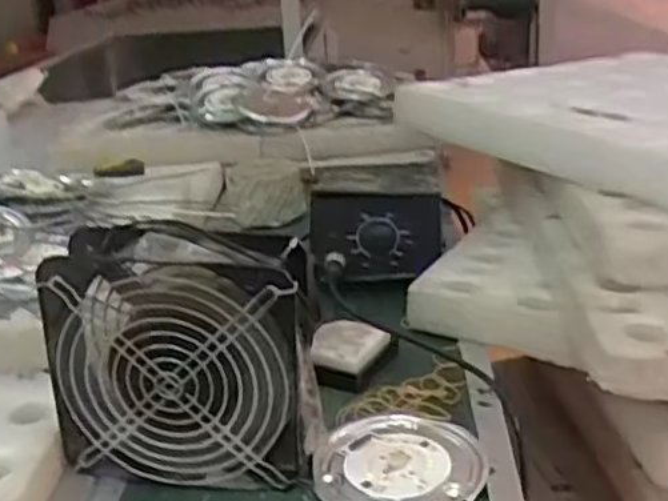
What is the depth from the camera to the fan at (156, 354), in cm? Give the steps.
Edges: (36, 279), (309, 279)
Physical size parallel to the image plane ≈ 16.5 cm
Size in the image = 309 − 36 = 273 px
Focal length ≈ 820 px
Depth = focal length × physical size ÷ size in the image = 820 × 16.5 ÷ 273 = 49.6 cm
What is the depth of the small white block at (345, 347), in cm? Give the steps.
Edges: (313, 334), (383, 351)
Physical size parallel to the image plane ≈ 5.4 cm
Size in the image = √((383 − 313)² + (351 − 334)²) = 72 px
Depth = focal length × physical size ÷ size in the image = 820 × 5.4 ÷ 72 = 61.5 cm
